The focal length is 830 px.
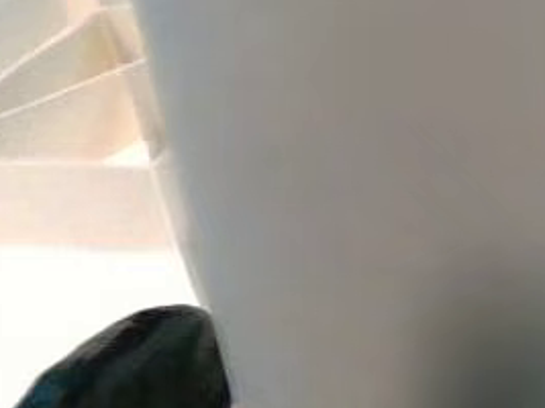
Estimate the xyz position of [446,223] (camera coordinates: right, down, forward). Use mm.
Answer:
(12, 1, 55)

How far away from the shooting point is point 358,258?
5.8 cm

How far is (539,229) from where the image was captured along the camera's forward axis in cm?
5.4

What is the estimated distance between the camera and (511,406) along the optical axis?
5.9cm

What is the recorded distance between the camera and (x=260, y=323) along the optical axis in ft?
0.225

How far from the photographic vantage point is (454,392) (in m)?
0.059

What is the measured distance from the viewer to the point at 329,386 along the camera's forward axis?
0.209ft

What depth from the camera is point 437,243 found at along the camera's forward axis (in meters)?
0.055

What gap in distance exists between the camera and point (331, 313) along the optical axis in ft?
0.200

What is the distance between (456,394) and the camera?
0.192 ft
